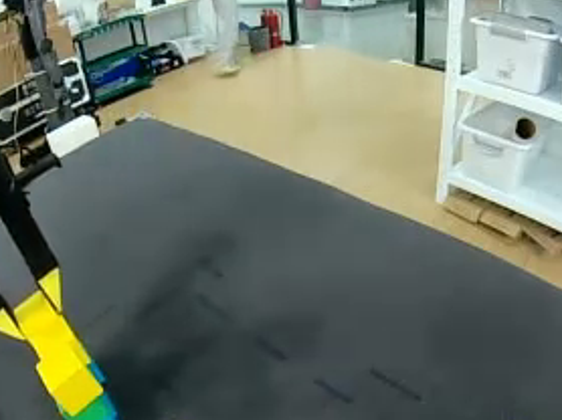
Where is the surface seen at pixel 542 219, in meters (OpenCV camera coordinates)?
(0.916, 0.003, 1.316)

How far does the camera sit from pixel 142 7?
359.8 cm

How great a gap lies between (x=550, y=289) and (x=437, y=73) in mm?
3135

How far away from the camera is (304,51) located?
12.705 feet

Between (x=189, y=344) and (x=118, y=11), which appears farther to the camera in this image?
(x=118, y=11)

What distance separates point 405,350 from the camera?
12.42 inches

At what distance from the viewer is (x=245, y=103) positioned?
289.5cm

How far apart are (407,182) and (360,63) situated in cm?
189.6

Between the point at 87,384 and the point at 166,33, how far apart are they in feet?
14.12

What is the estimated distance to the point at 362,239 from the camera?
0.44 meters

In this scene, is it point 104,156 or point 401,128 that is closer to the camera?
point 104,156

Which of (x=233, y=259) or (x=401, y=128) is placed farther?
(x=401, y=128)

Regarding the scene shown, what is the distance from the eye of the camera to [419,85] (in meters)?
2.86

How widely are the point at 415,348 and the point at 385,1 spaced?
3613 mm

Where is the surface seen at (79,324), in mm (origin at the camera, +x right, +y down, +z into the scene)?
(-211, 106, 396)

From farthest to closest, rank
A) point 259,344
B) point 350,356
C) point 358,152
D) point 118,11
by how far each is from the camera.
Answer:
point 118,11 > point 358,152 > point 259,344 > point 350,356

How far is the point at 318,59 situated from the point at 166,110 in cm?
138.6

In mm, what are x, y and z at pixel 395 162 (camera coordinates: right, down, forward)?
(539, -237, 2008)

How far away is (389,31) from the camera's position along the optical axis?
11.126 ft

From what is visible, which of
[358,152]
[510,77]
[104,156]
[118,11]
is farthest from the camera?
[118,11]

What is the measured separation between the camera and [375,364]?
309mm

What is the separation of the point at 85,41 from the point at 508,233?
3749 millimetres

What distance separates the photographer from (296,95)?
288.7 cm
